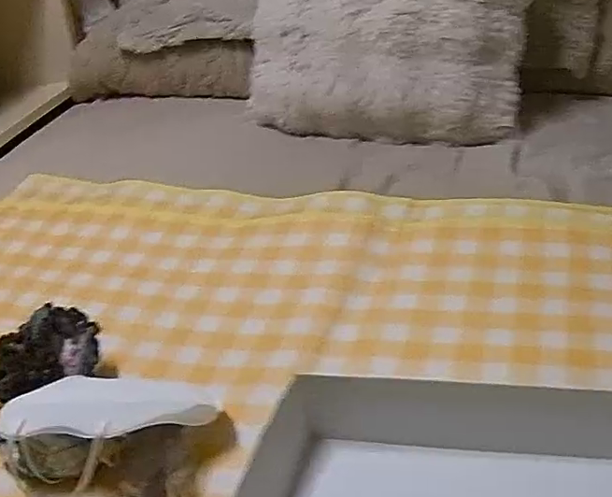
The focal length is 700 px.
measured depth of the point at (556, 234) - 59.0 centimetres
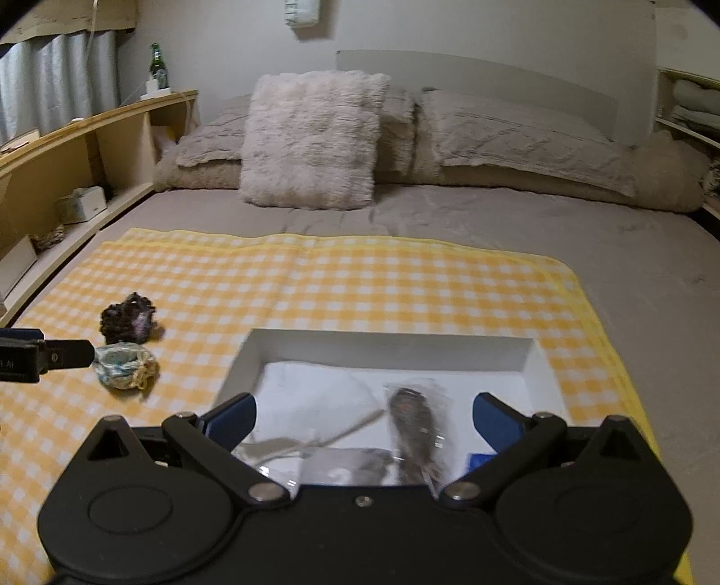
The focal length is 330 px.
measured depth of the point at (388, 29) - 86.4 centimetres
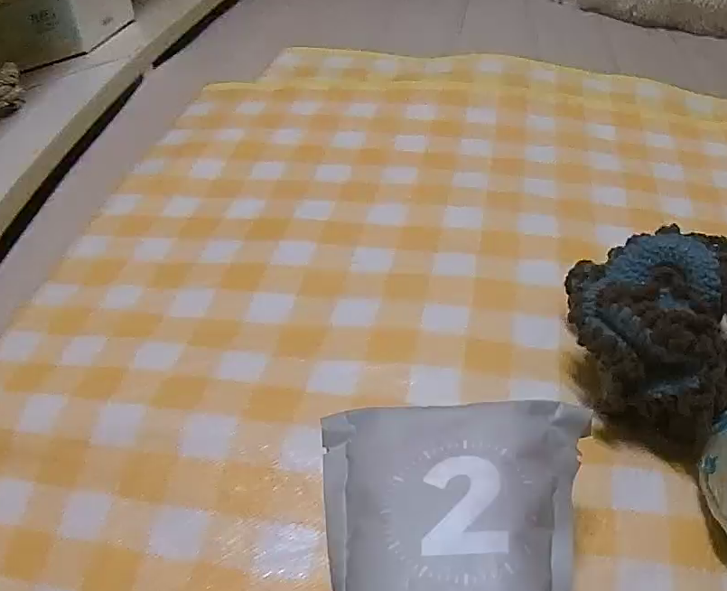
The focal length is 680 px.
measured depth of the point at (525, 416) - 16.8 centimetres
